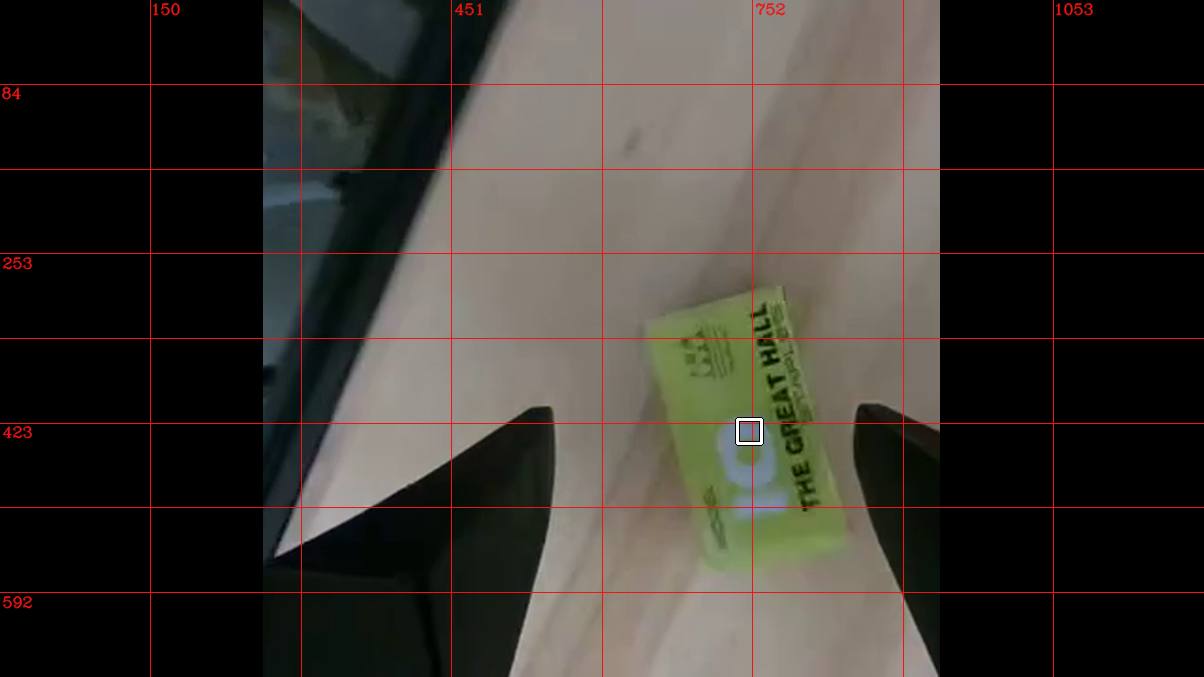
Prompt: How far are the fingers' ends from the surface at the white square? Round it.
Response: 1 cm

